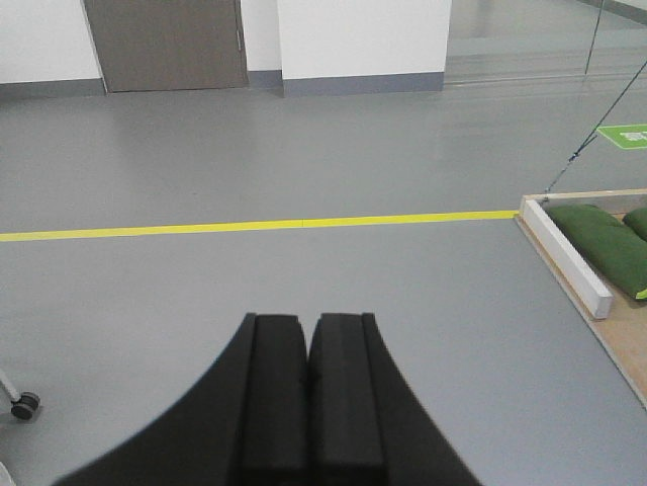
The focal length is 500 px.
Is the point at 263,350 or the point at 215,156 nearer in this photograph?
the point at 263,350

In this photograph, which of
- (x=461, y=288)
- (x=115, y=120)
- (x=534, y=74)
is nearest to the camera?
(x=461, y=288)

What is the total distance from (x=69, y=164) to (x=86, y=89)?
1104mm

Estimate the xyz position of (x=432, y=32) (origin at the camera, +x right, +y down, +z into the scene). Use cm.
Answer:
(68.6, -106.0, 283.4)

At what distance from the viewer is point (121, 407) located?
1.181 m

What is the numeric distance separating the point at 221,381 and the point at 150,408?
1.202 m

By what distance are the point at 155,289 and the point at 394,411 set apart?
1.543 metres

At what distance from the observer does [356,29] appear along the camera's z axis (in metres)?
2.823

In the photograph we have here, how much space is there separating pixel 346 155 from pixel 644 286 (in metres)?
1.300

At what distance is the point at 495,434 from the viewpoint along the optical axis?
107.2 cm

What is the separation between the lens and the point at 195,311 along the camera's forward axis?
4.755 ft

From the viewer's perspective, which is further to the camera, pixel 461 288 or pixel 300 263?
pixel 300 263

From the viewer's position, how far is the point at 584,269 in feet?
4.482

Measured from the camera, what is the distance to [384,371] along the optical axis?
0.353 ft

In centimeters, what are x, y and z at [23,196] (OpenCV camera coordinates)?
(-120.4, -10.0, 211.5)

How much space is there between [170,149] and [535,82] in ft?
7.027

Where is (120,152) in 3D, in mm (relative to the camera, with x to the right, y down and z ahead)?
(-932, -335, 2466)

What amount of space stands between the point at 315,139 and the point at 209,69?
44.46 inches

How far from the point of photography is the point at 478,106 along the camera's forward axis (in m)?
2.716

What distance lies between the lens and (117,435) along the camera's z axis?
1117 mm

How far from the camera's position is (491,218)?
1.784m

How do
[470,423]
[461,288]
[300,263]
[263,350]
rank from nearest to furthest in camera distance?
[263,350]
[470,423]
[461,288]
[300,263]

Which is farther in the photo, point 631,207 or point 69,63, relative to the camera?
point 69,63
